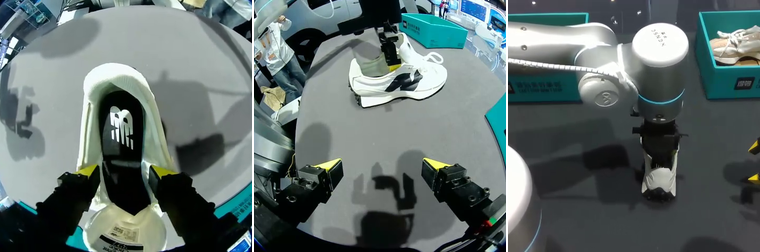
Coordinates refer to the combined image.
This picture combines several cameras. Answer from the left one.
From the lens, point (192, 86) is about 172 mm away.
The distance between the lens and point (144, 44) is 170 mm.
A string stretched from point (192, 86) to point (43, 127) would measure 316 mm.
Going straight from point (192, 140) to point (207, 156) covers 62 mm.
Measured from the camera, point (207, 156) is 181 mm away.
